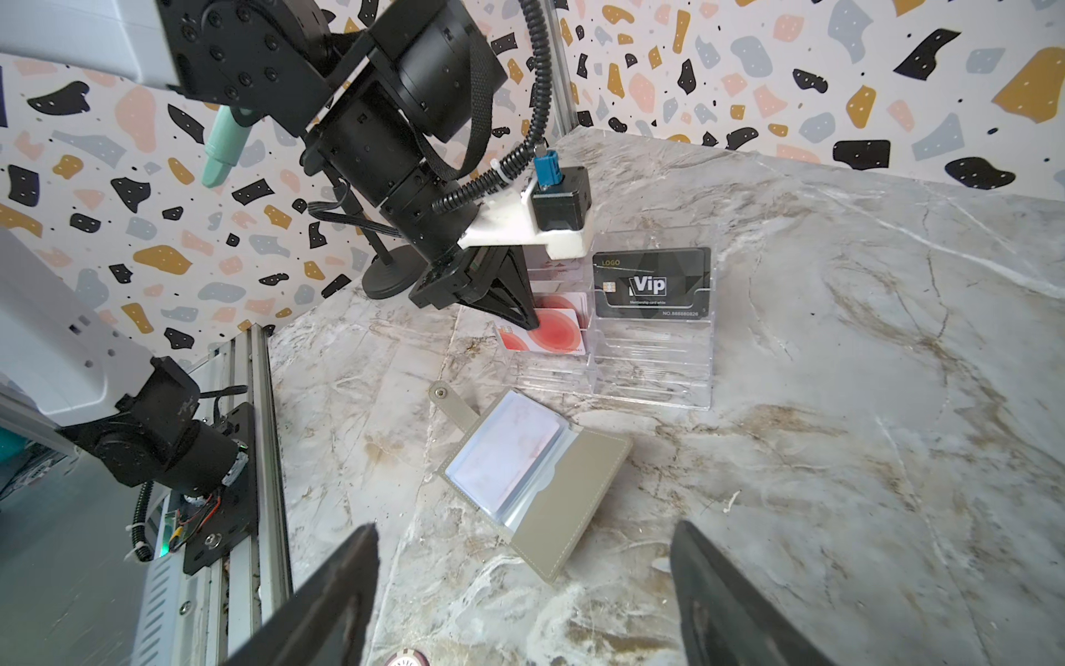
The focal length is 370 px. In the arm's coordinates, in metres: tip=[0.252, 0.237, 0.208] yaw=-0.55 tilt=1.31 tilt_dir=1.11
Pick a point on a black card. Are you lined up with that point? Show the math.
Black card: pixel (652, 283)
Going straight down, the gripper lands: below the picture
Gap right in the picture ≈ 0.076 m
Gap up in the picture ≈ 0.222 m
Picture right, in the arm's axes = (cos(yaw), sin(yaw)) = (cos(-0.55), sin(-0.55)) = (0.853, -0.523)
Picture up, in the arm's axes = (-sin(yaw), cos(yaw)) = (0.523, 0.853)
Move = gap right × picture right + gap up × picture up = 0.076 × (0.853, -0.523) + 0.222 × (0.523, 0.853) = (0.181, 0.150) m
Goal = tip + move = (0.252, 0.237) + (0.181, 0.150) = (0.433, 0.387) m
Length of the move = √(0.181² + 0.150²) = 0.235 m
Lined up (within 0.02 m)? 0.235 ≥ 0.02, so no
